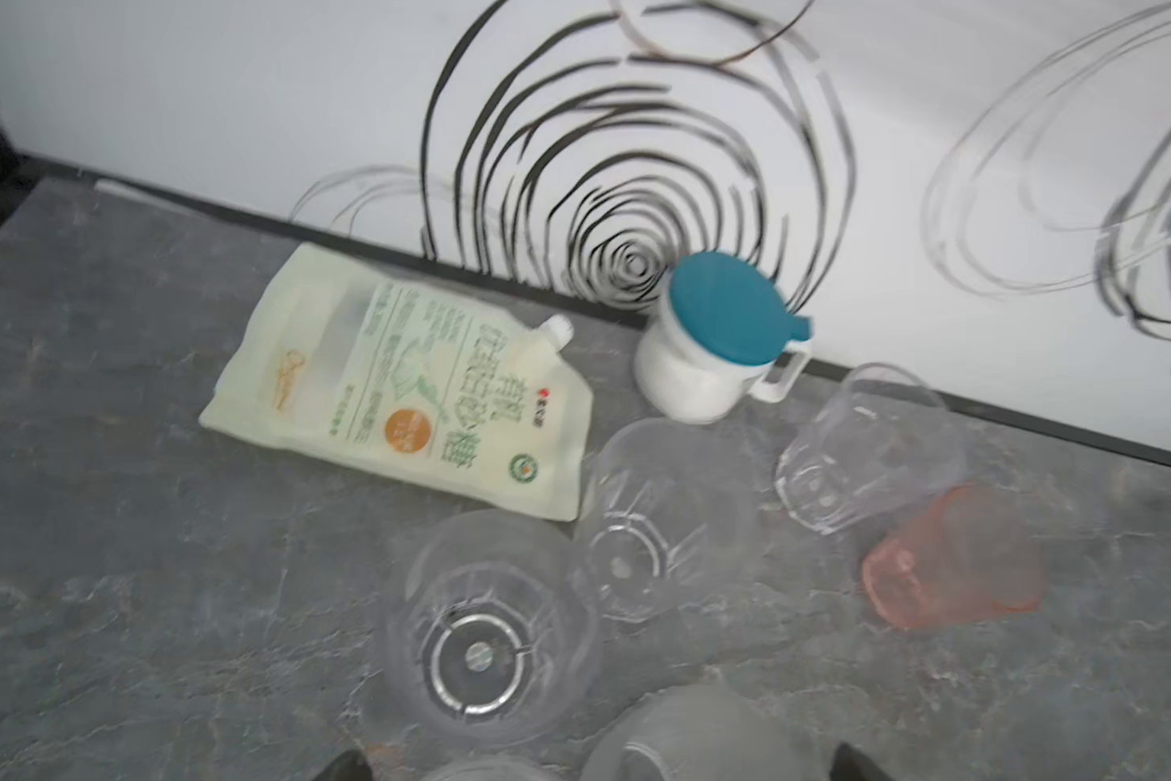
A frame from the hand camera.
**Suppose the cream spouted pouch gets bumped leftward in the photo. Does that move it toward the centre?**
no

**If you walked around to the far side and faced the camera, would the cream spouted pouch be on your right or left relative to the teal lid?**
right

